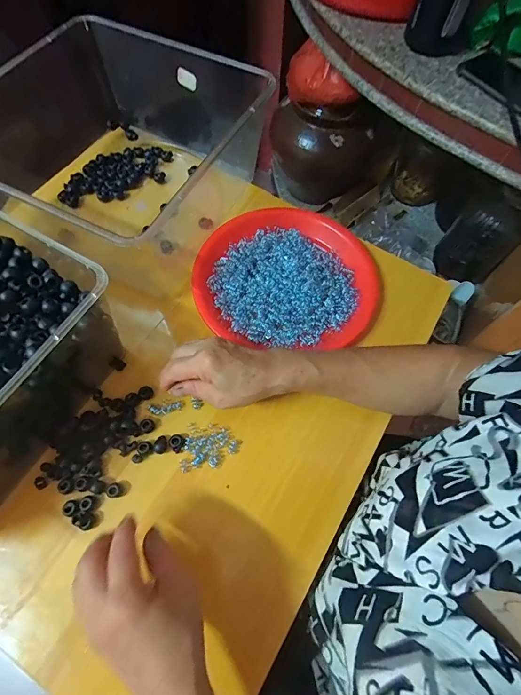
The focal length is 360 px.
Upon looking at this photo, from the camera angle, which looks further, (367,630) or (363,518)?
(363,518)

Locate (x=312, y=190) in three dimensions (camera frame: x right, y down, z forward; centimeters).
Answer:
(16.0, -47.9, 108.2)

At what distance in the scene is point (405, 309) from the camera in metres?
0.519

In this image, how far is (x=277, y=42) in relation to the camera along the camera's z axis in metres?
0.886

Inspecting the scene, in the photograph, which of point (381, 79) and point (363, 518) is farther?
point (381, 79)

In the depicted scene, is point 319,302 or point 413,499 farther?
point 319,302

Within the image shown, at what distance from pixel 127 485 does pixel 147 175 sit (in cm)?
44.3

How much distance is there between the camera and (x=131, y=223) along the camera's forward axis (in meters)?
0.519

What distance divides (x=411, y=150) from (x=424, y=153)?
35 millimetres

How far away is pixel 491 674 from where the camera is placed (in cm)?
18.6

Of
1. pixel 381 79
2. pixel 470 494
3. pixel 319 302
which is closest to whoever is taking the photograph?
pixel 470 494

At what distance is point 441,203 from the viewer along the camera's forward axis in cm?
113.4

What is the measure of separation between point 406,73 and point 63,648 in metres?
0.814

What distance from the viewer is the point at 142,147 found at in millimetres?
565

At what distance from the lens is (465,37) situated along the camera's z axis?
0.536 metres

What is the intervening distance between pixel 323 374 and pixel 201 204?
33.2 cm

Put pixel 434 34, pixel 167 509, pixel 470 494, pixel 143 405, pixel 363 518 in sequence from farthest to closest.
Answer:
pixel 434 34 → pixel 143 405 → pixel 167 509 → pixel 363 518 → pixel 470 494

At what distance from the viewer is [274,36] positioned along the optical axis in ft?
2.900

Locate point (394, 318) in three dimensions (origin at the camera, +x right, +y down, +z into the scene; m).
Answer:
(0.199, -0.043, 0.530)

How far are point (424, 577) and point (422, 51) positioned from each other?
0.709 m

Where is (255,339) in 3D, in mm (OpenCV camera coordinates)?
(-7, -9, 429)

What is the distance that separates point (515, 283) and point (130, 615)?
1.160 meters

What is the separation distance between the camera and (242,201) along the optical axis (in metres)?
0.530
